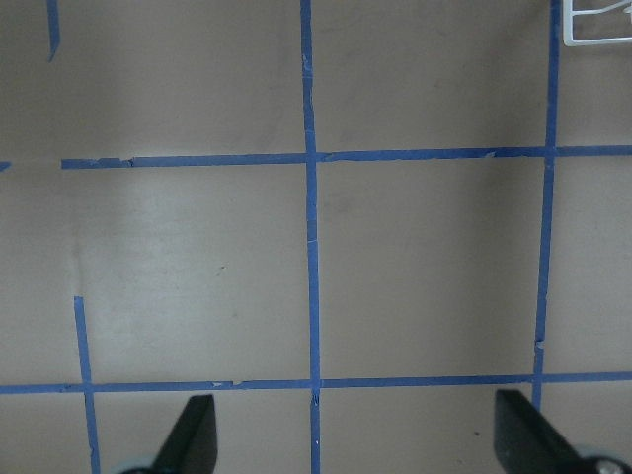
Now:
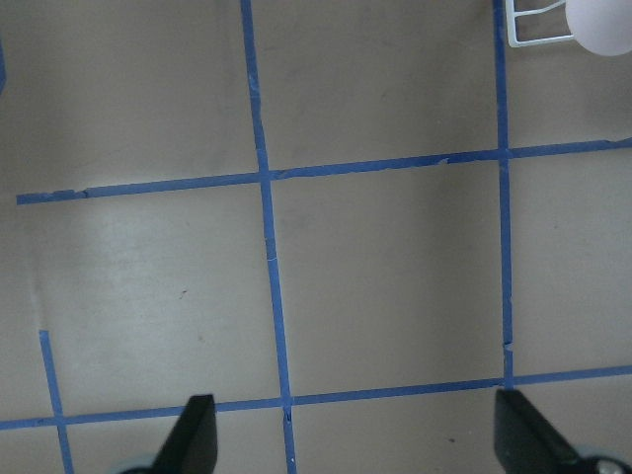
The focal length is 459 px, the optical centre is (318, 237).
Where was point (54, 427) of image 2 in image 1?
[81, 393]
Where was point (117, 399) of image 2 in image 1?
[146, 370]
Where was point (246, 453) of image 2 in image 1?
[270, 433]
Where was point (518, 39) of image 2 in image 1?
[574, 37]
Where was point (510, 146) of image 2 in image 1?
[557, 144]
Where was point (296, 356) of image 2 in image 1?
[328, 340]
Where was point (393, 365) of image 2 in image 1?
[424, 355]
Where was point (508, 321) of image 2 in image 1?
[541, 318]
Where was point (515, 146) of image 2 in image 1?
[563, 145]
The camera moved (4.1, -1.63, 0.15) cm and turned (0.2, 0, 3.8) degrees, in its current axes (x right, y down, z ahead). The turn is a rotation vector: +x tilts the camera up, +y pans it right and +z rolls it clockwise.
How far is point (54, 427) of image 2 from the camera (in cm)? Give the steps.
In image 1: (81, 393)
Lens distortion: small
Without the rotation = (81, 393) rotated by (-0.2, 0, -3.8) degrees = (92, 410)
Shift in x = 92 - 54 = 38 px
Pixels from centre = 92 - 318 = -226 px
Depth = (focal length * move right - pixels from centre * move ahead) / shift = (459 * 4.1 - (-226) * 0.15) / 38 = (1881.9 - (-33.9)) / 38 = 1915.8 / 38 = 50.4 cm
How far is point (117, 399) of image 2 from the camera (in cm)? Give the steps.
In image 1: (146, 370)
Lens distortion: small
Without the rotation = (146, 370) rotated by (-0.2, 0, -3.8) degrees = (155, 383)
Shift in x = 155 - 117 = 38 px
Pixels from centre = 155 - 318 = -163 px
Depth = (focal length * move right - pixels from centre * move ahead) / shift = (459 * 4.1 - (-163) * 0.15) / 38 = (1881.9 - (-24.45)) / 38 = 1906.35 / 38 = 50.2 cm
